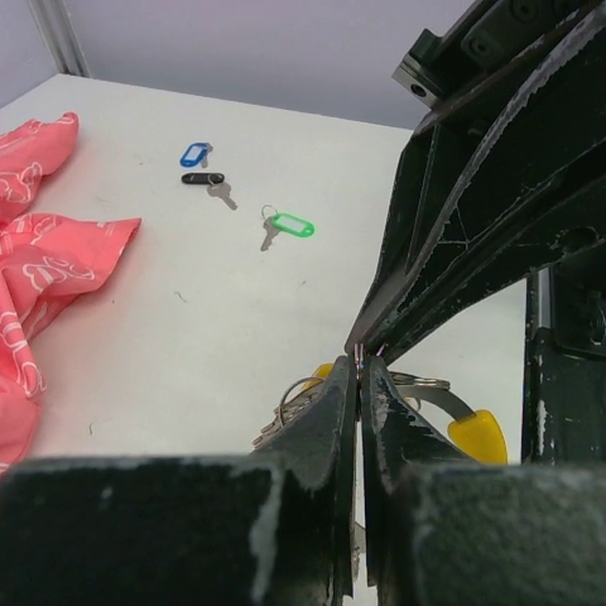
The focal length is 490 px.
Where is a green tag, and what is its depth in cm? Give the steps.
Position in the image: (288, 224)
Edges: (272, 218), (314, 233)
Size in the image = √((314 - 272)² + (233 - 218)²) = 45 px
True size ≈ 4.9 cm
Depth = focal length · true size / size in the image = 490 · 4.9 / 45 = 53.4 cm
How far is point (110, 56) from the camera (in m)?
0.759
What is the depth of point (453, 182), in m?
0.153
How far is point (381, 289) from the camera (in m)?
0.164
